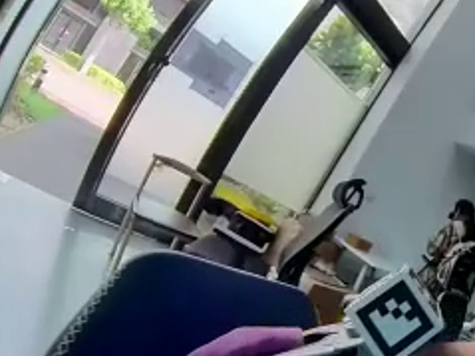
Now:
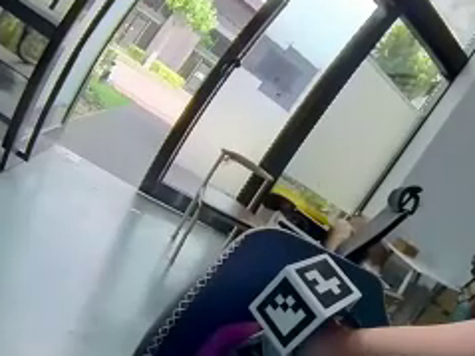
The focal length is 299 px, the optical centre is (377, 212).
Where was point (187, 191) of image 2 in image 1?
[122, 203]
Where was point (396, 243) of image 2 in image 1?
[348, 239]
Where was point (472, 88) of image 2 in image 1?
[414, 75]
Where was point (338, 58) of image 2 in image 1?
[274, 50]
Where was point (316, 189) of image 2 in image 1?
[263, 190]
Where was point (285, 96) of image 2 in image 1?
[219, 93]
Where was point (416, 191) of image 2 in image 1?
[360, 185]
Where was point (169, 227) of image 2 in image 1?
[107, 244]
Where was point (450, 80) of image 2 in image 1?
[392, 68]
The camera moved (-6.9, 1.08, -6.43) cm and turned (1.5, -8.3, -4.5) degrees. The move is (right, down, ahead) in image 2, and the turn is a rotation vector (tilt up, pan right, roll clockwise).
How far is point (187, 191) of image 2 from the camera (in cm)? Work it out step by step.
In image 1: (122, 203)
Lens distortion: too large to triangulate
Depth ≈ 210.7 cm
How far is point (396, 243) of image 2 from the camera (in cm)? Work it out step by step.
In image 1: (348, 239)
Lens distortion: small
With the camera's turn undone = (348, 239) rotated by (-1.5, 8.3, 4.5) degrees = (389, 246)
Parallax in x = 389 - 396 = -7 px, too small to triangulate
Depth ≈ 262.0 cm
